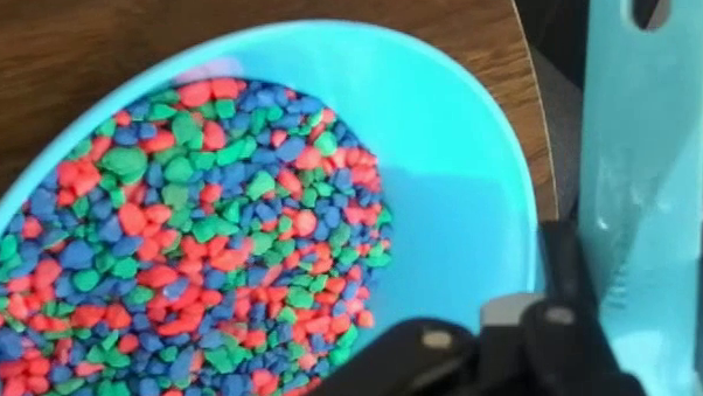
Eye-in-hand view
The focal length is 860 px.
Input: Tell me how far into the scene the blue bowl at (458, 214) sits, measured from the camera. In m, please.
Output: ~0.276 m
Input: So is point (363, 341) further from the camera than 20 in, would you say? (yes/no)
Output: no
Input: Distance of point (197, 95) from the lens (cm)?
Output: ~24.3 cm
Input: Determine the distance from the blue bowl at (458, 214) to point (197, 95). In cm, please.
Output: ~9.0 cm
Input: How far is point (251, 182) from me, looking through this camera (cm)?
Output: ~26.2 cm
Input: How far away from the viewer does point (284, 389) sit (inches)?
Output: ~11.5 in
